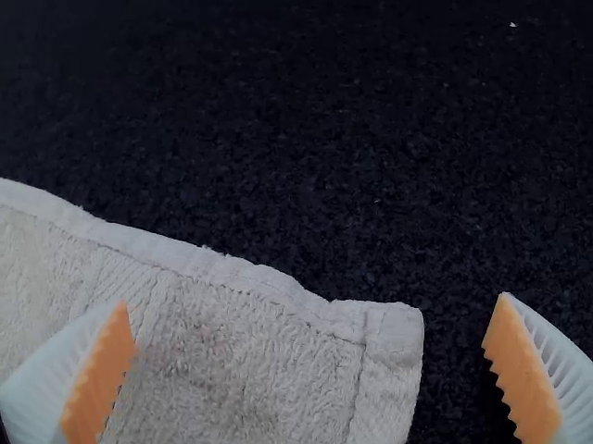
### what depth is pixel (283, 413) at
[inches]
4.2 in.

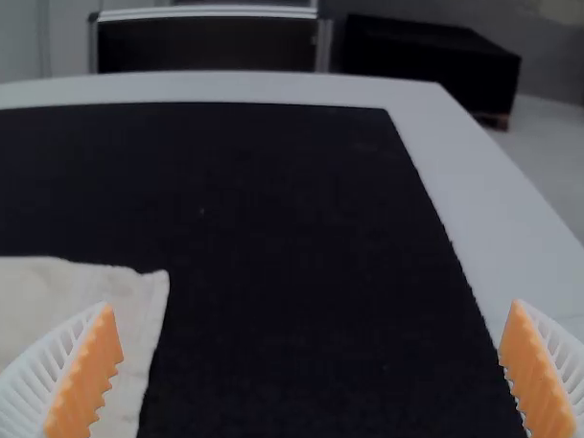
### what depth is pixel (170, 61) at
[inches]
64.0 in.

